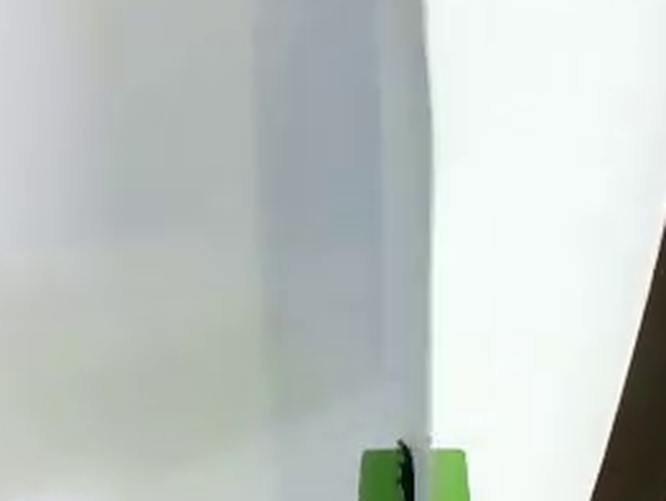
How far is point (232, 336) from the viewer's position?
6.99 inches

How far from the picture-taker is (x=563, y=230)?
9.21 inches

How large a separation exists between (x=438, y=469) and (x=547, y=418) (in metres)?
0.14

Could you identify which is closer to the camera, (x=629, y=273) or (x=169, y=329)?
(x=169, y=329)

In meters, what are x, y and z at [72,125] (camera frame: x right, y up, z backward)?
(-0.041, 0.019, -0.141)

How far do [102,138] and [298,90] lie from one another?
0.04m

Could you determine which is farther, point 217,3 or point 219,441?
point 219,441

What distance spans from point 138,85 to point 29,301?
4.0cm

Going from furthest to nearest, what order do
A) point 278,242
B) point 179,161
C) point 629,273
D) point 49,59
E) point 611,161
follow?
point 629,273, point 611,161, point 278,242, point 179,161, point 49,59

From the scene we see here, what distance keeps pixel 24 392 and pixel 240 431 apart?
51 mm

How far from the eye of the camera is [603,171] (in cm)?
23.6

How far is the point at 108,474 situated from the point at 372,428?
0.07m

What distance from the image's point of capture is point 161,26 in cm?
14.4

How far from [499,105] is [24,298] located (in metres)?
0.11

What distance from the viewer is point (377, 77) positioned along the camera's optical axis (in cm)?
17.6

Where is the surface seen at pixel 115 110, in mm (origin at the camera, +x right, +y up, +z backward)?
(-35, 22, -144)

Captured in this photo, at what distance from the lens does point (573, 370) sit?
26.3cm

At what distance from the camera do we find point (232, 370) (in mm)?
180

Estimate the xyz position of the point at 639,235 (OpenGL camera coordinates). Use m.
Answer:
(0.089, 0.004, -0.259)

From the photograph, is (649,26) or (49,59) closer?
(49,59)

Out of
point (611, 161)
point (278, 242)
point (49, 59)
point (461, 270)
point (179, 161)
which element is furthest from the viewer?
point (611, 161)

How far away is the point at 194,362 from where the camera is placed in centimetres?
17.3

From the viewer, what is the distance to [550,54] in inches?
8.11
